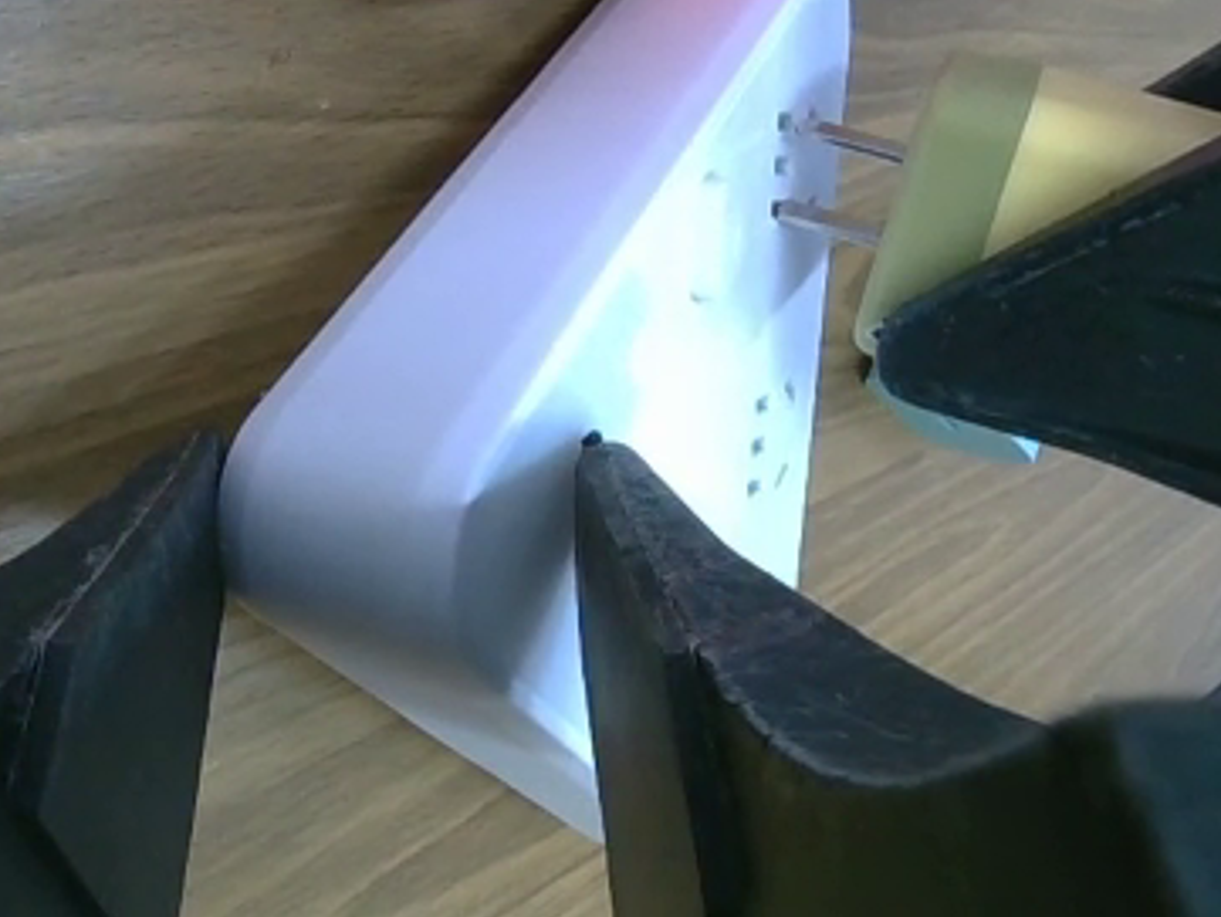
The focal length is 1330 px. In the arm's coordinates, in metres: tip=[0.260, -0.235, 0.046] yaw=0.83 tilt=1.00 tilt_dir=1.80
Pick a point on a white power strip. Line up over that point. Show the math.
White power strip: at (529, 319)
Going straight down, the gripper lands at: (400, 464)
Gap right in the picture ≈ 0.011 m
Gap up in the picture ≈ 0.017 m
Picture right, in the arm's axes = (cos(yaw), sin(yaw)) = (cos(0.83), sin(0.83)) = (0.675, 0.738)
Picture up, in the arm's axes = (-sin(yaw), cos(yaw)) = (-0.738, 0.675)
Move = gap right × picture right + gap up × picture up = 0.011 × (0.675, 0.738) + 0.017 × (-0.738, 0.675) = (-0.005, 0.020) m
New position = tip + move = (0.260, -0.235) + (-0.005, 0.020) = (0.255, -0.215) m
Length of the move = √((-0.005)² + 0.020²) = 0.021 m
Already lined up (within 0.02 m)? 0.021 ≥ 0.02, so no
